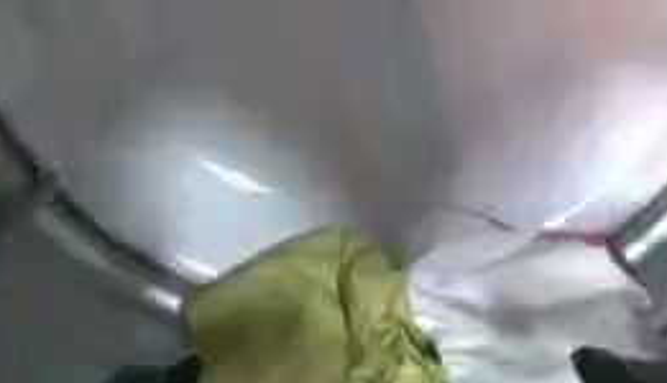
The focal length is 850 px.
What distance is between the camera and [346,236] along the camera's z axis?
650 millimetres

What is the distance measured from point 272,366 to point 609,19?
1.116ft

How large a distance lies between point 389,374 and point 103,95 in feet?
0.988

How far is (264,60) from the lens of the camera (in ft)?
2.076

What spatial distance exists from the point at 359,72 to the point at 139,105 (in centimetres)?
17.2

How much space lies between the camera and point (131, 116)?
65.3 centimetres

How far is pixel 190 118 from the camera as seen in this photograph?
654 mm

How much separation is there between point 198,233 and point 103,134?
0.354ft

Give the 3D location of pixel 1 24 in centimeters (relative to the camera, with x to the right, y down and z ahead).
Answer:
(-24.5, -12.4, 61.4)

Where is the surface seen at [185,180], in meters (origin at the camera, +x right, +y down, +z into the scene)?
(-0.117, -0.010, 0.668)

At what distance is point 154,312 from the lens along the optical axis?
2.178ft

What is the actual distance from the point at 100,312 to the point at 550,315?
31.9cm

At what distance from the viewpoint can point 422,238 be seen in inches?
25.29

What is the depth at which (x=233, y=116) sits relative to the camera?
0.651 metres

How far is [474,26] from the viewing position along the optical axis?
613 millimetres

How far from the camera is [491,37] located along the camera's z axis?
61.4cm

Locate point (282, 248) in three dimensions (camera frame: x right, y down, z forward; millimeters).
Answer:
(-39, 42, 650)

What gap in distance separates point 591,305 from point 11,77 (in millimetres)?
444
